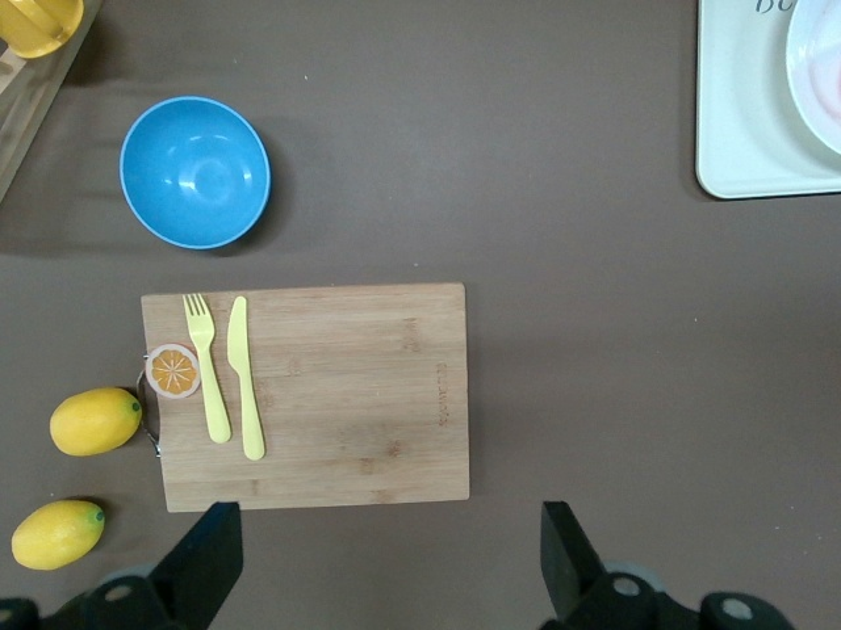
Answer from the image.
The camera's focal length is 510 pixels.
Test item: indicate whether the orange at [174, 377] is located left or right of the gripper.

left

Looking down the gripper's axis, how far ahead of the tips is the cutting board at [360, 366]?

roughly 36.7 cm

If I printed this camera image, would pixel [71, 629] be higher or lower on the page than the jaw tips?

lower

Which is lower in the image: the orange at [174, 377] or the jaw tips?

the jaw tips

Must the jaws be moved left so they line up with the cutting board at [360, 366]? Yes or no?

yes

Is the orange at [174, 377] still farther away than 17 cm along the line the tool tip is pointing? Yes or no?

yes

